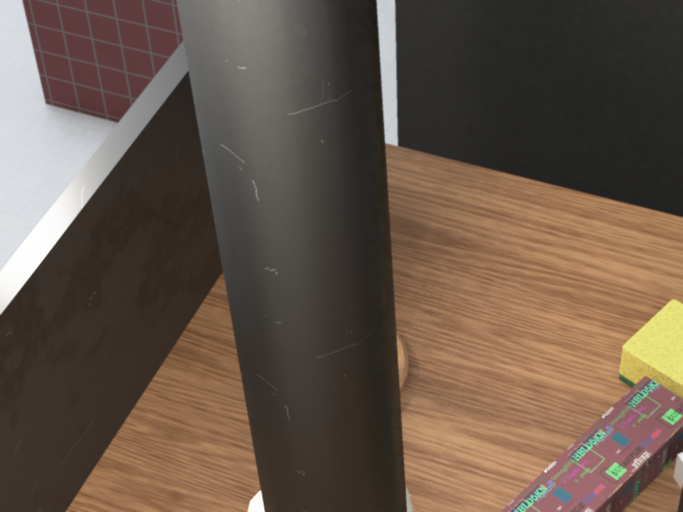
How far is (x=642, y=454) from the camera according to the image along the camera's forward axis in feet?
3.66

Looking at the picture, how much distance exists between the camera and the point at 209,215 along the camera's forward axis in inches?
49.48

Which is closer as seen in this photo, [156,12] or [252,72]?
[252,72]

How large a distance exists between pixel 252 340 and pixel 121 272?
1.266 ft

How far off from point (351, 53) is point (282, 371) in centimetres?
19.2

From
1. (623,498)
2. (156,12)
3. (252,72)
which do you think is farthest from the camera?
(156,12)

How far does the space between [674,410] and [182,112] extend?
0.42 metres

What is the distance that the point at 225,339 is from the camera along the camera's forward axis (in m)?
1.26

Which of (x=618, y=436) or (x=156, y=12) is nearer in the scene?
(x=618, y=436)

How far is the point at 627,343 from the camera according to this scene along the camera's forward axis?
3.900 ft

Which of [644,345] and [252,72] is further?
[644,345]

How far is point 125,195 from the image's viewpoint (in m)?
1.11

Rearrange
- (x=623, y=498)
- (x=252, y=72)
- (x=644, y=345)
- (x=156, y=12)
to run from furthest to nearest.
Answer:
1. (x=156, y=12)
2. (x=644, y=345)
3. (x=623, y=498)
4. (x=252, y=72)

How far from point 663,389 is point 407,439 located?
0.20 meters

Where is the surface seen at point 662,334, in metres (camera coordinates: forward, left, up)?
(1.194, -0.245, -0.060)

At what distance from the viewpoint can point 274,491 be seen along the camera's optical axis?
0.86 meters

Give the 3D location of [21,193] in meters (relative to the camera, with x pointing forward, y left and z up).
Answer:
(2.594, 0.531, 0.105)

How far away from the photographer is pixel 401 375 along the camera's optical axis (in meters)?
1.21

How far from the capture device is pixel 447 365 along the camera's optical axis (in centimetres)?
123.2

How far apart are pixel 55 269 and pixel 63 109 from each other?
175.2 cm

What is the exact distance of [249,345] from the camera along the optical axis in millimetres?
771

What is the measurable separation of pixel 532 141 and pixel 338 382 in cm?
94.4

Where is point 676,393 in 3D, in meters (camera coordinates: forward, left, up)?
(1.172, -0.251, -0.103)
